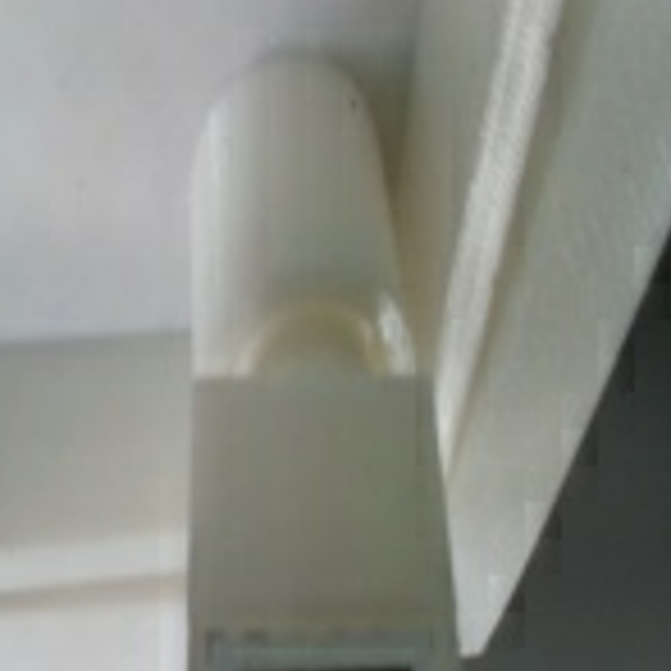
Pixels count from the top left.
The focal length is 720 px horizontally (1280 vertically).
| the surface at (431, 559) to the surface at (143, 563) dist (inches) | 2.4 |
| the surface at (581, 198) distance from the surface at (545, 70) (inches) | 0.6 |
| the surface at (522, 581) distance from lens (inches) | 7.8 |
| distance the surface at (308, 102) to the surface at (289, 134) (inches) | 0.2 |
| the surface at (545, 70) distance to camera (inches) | 3.4 |
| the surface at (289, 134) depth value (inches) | 4.2 |
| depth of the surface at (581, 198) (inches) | 3.8 |
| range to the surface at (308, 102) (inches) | 4.3 |
